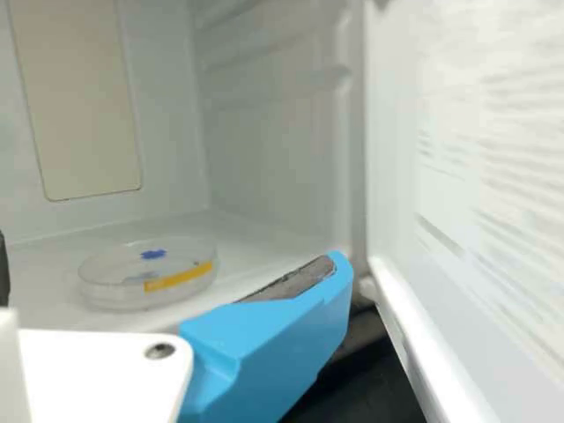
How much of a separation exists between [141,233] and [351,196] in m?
0.245

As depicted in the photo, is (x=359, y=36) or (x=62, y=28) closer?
(x=359, y=36)

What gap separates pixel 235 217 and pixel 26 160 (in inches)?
8.76

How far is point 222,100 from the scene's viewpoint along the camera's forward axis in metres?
0.433

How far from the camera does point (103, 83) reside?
42.3 cm

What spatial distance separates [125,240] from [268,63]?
23.0 cm

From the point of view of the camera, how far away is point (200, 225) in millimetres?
443

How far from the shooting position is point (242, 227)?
0.421 m

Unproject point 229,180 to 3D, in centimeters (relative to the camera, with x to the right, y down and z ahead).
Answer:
(-6.7, -3.7, 45.5)

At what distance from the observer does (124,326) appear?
0.773ft

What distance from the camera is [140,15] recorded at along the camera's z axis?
0.431 metres

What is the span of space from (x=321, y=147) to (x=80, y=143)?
0.276m

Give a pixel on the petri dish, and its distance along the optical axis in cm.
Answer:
[140,285], 24.1 cm

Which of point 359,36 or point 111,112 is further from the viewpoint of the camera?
point 111,112

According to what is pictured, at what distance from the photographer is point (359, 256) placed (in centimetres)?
30.6

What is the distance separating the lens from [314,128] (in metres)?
0.314

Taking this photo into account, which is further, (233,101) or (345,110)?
(233,101)

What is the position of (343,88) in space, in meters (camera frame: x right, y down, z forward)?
(0.042, -0.089, 0.279)
